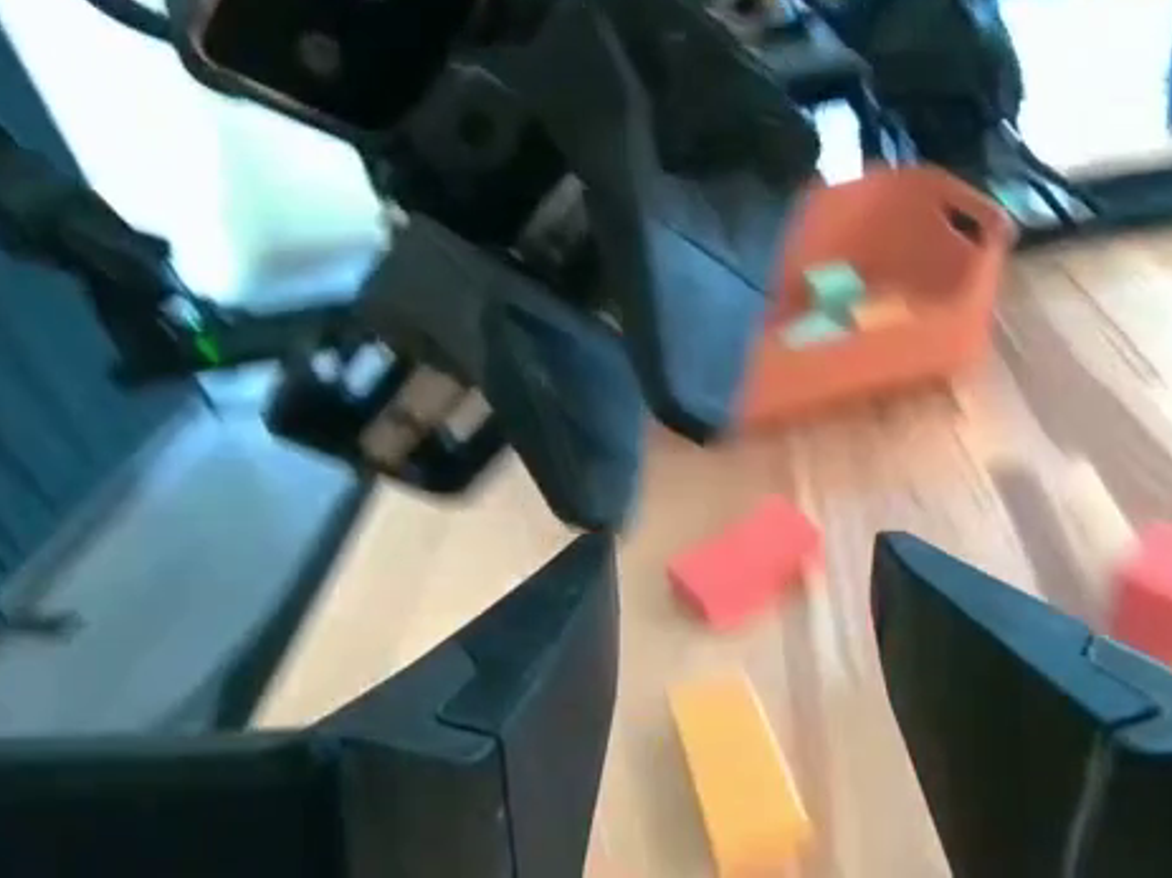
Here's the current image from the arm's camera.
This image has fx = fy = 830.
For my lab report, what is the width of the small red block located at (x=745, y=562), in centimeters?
~3.7 cm

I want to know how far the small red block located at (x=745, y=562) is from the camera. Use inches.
~13.2 in

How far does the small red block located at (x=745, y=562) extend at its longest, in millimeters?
~64 mm

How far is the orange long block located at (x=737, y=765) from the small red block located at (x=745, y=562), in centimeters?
~9.1 cm

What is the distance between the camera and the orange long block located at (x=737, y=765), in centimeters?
~26.0 cm

